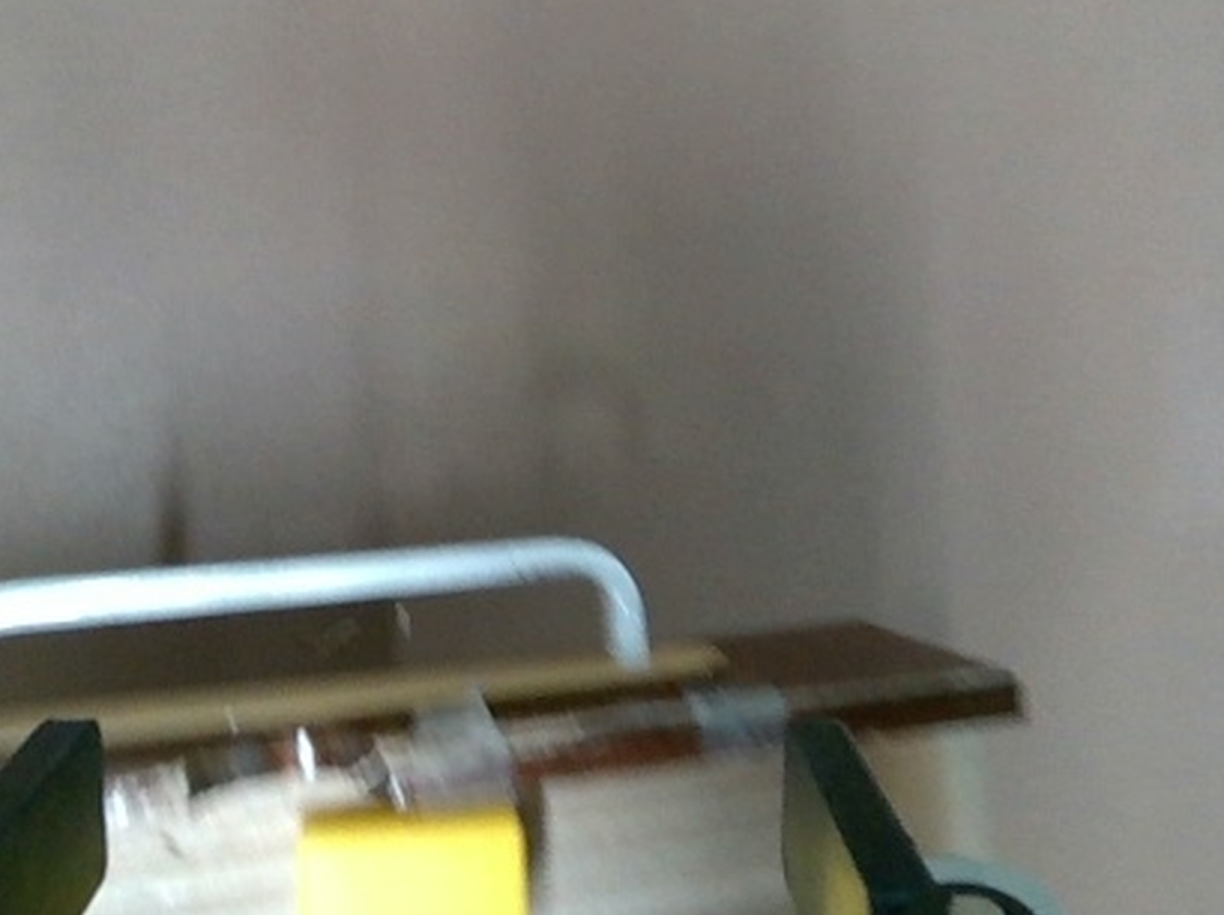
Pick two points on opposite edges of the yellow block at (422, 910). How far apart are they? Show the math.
True size: about 5.0 cm
Edge pixels: (300, 910), (525, 910)
Size in the image = 525 - 300 = 225 px
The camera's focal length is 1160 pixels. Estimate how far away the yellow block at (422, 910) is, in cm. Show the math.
Distance = focal length * true size / size in the image = 1160 * 5.0 / 225 = 25.8 cm
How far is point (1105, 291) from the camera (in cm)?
48.1
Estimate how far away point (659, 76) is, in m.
0.452
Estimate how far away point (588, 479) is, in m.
0.438
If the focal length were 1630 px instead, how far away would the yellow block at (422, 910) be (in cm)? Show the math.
Distance = focal length * true size / size in the image = 1630 * 5.0 / 225 = 36.2 cm
